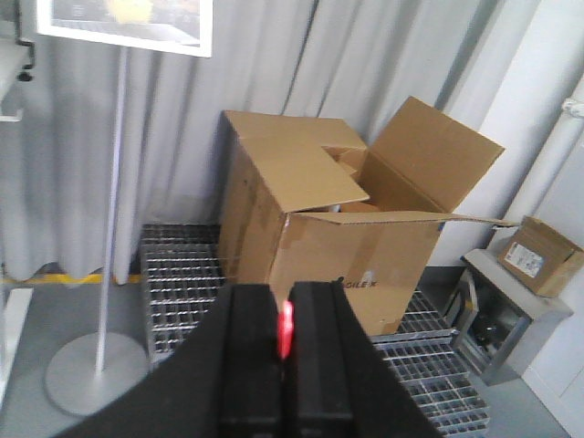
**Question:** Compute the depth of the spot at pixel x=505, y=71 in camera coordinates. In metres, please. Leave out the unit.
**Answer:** 1.59

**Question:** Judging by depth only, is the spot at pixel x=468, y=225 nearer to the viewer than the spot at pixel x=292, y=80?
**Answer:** No

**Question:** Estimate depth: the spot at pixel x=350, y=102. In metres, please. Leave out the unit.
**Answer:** 1.69

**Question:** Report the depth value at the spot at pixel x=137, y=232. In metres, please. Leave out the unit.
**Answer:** 1.58

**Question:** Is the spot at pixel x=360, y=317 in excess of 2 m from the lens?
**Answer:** No

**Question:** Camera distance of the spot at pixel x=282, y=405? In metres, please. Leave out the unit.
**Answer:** 0.08

